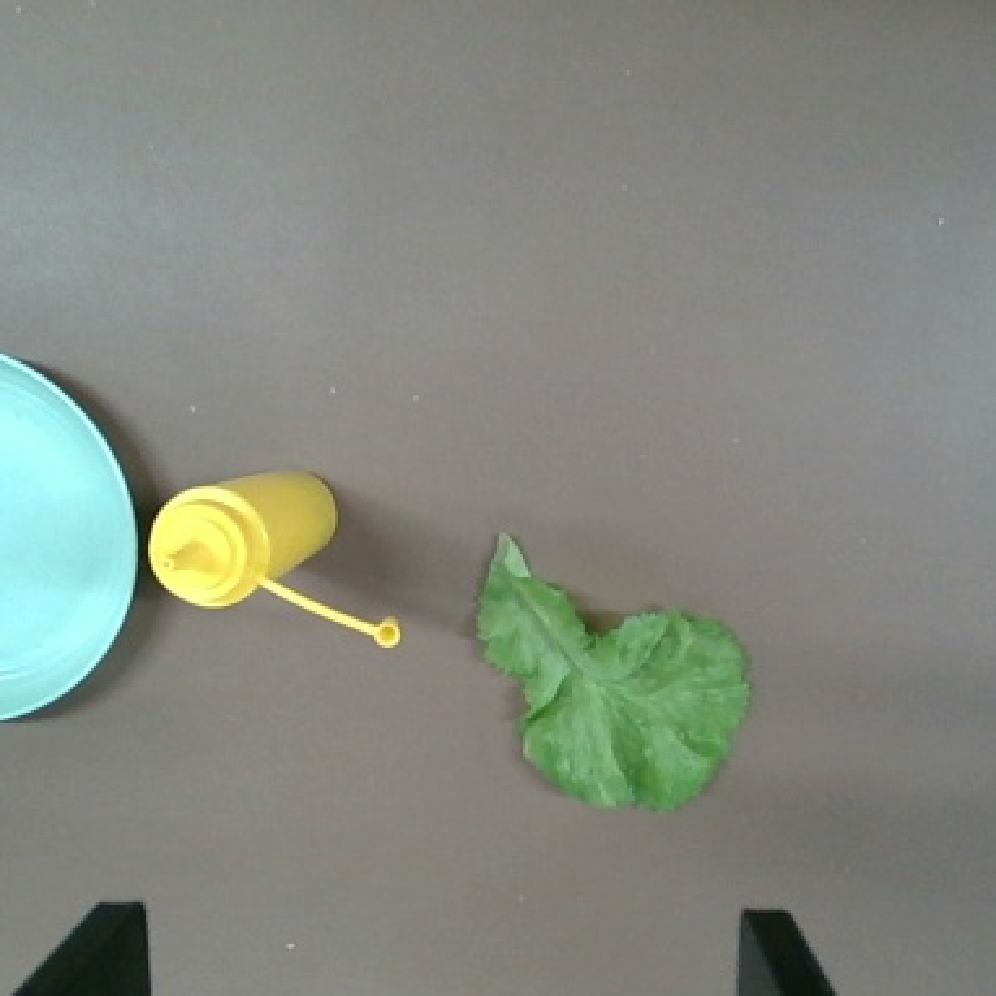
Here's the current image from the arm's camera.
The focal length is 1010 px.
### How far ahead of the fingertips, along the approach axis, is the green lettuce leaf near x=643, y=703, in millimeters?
~364 mm

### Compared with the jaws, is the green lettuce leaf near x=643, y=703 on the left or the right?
right

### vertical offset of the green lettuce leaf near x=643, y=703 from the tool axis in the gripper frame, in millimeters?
down 55 mm

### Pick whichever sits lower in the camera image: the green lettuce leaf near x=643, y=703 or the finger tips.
the finger tips

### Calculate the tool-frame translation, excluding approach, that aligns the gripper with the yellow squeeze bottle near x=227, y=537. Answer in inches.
left 3.8 in, up 1.8 in

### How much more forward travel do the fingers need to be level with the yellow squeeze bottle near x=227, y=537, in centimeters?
~22.5 cm

